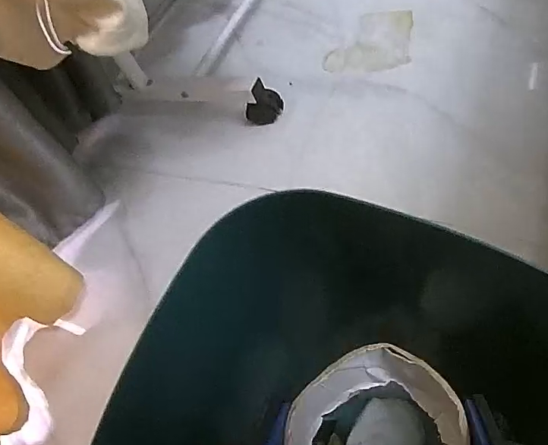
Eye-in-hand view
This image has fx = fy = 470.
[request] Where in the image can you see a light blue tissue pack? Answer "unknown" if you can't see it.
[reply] unknown
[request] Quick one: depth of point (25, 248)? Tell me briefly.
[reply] The camera is separated from point (25, 248) by 516 millimeters.
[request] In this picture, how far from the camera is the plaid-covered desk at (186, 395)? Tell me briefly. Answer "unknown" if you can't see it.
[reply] unknown
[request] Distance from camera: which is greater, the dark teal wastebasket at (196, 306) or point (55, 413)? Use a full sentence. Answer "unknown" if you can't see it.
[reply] Comparing the dark teal wastebasket at (196, 306) with point (55, 413), the object at greater depth is point (55, 413).
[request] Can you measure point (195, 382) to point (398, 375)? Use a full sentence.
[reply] The vector from point (195, 382) to point (398, 375) has a length of 150 millimeters.
